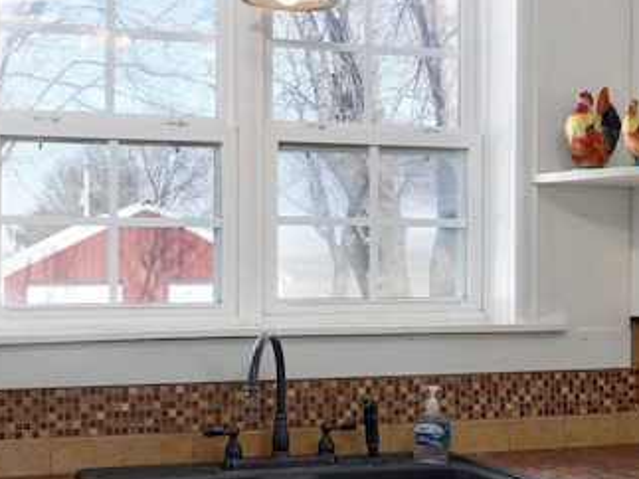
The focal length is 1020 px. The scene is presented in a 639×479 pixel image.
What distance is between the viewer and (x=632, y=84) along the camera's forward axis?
2.71 meters

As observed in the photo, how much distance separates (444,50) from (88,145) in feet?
3.14

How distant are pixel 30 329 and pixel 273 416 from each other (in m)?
0.59

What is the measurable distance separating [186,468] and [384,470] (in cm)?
44

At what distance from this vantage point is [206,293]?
2436 millimetres

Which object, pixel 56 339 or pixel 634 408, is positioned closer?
pixel 56 339

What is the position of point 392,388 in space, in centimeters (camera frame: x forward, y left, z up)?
(247, -18, -36)

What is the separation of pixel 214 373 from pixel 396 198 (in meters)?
0.67

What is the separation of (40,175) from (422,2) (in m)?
1.07

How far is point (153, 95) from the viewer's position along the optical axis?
95.0 inches

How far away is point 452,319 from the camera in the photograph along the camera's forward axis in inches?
103

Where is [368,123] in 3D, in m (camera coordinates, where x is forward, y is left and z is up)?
(2.59, -0.12, 0.29)

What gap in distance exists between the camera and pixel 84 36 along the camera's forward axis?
237 cm

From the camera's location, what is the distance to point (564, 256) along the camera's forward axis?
2.63 meters

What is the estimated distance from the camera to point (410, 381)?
2.49 meters

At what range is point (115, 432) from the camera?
224 centimetres

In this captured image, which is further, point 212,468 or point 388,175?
point 388,175

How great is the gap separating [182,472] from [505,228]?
103 centimetres

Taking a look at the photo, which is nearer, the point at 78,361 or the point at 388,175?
the point at 78,361

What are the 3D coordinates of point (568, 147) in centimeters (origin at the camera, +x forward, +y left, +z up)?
(261, -62, 23)

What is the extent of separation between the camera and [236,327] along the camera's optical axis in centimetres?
237
